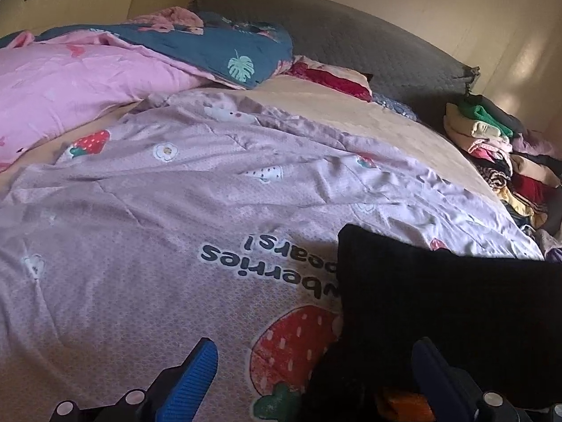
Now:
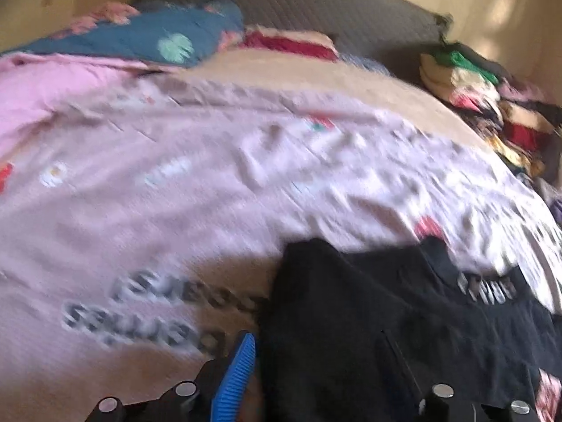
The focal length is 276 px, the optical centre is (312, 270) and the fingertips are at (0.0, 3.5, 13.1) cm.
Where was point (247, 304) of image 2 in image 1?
[331, 267]
